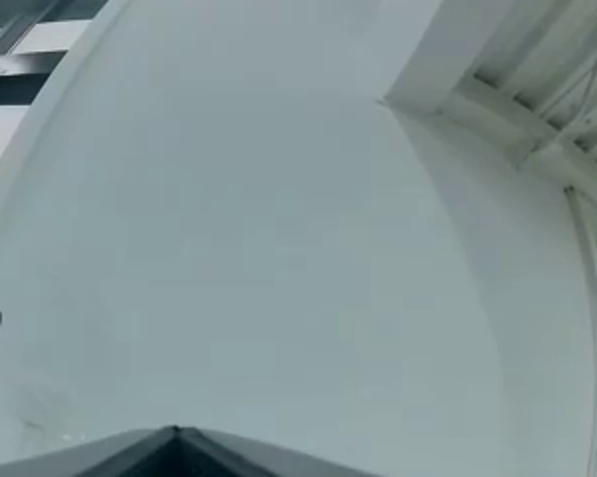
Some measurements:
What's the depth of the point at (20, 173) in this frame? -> roughly 57.9 centimeters
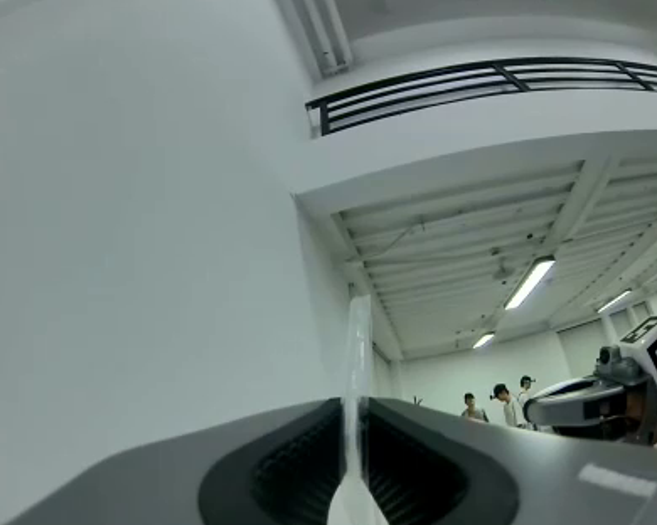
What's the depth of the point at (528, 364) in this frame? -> roughly 417.9 centimeters
